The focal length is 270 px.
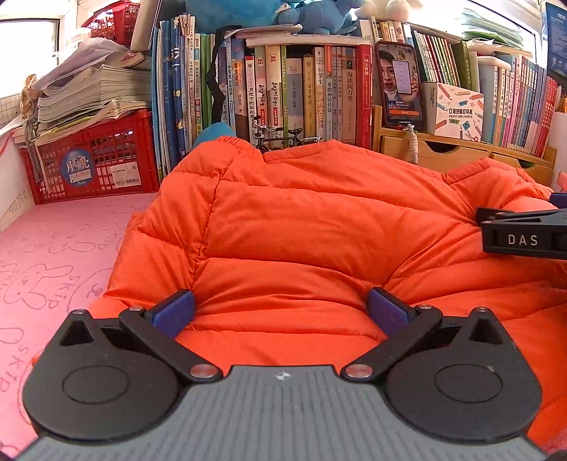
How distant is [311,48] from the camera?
1.177ft

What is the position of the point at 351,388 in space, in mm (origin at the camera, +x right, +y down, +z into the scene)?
(16, 36, 51)

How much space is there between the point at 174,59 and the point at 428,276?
422 mm

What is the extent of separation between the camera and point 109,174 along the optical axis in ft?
1.278

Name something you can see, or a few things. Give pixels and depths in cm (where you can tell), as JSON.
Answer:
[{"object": "pink tabletop", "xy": [53, 255]}, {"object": "phone", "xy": [400, 81], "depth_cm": 36.6}, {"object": "red crate", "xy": [92, 163], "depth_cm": 38.2}, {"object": "puffy orange quilted jacket", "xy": [301, 227], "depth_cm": 15.2}]

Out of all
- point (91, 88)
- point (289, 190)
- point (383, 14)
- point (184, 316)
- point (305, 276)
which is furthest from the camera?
point (383, 14)

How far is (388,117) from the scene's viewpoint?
387 mm

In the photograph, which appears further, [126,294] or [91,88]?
[91,88]

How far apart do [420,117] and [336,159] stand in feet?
1.033

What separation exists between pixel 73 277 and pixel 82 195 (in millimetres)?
295

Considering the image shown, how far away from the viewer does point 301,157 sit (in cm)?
19.3

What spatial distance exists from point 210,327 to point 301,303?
5.1 centimetres

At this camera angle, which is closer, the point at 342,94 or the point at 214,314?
the point at 214,314

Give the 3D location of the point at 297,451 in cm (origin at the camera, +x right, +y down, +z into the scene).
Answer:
(0.3, 3.9, 3.5)

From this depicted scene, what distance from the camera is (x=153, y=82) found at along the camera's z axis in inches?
12.92

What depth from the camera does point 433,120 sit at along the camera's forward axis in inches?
14.34

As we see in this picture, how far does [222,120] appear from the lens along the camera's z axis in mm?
392

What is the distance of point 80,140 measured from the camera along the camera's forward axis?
0.356 m
